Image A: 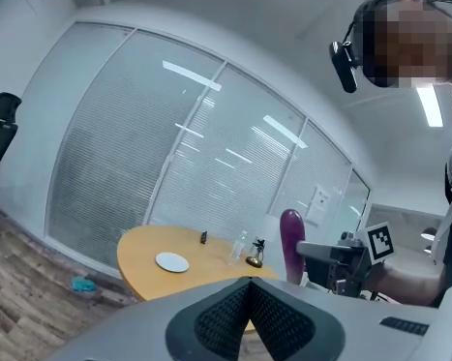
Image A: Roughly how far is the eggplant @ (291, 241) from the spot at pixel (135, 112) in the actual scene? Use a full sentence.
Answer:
The straight-line distance between the eggplant @ (291, 241) and the spot at pixel (135, 112) is 150 cm.
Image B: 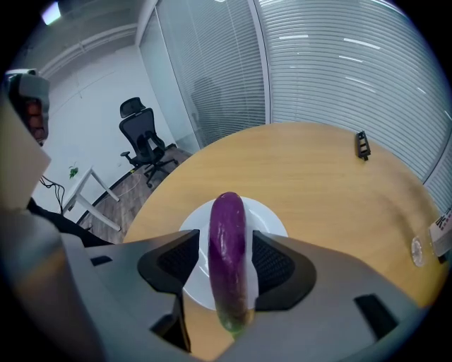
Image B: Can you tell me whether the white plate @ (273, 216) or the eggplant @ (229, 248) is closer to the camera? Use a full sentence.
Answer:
Comparing how far the white plate @ (273, 216) and the eggplant @ (229, 248) are from the camera, the nearer is the eggplant.
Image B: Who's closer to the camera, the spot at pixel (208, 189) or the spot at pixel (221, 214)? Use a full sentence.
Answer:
Comparing the spot at pixel (208, 189) with the spot at pixel (221, 214), the nearer to the camera is the spot at pixel (221, 214).
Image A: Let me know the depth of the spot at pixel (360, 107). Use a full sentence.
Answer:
Judging by eye, the spot at pixel (360, 107) is 152 cm from the camera.
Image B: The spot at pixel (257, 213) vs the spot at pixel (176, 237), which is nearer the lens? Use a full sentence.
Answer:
Between the spot at pixel (257, 213) and the spot at pixel (176, 237), the one that comes first in depth is the spot at pixel (176, 237).
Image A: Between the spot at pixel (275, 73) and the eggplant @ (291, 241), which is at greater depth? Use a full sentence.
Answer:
Of the spot at pixel (275, 73) and the eggplant @ (291, 241), the one with the larger depth is the spot at pixel (275, 73).
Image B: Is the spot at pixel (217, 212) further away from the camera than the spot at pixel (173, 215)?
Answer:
No.
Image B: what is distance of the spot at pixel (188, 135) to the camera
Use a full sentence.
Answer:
The camera is separated from the spot at pixel (188, 135) by 160 cm.
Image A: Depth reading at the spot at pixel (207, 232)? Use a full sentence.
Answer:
From where the picture was taken, the spot at pixel (207, 232) is about 129 cm away.
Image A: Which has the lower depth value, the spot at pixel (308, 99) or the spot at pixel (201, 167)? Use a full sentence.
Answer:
Of the two, the spot at pixel (308, 99) and the spot at pixel (201, 167), the one nearest the camera is the spot at pixel (201, 167).
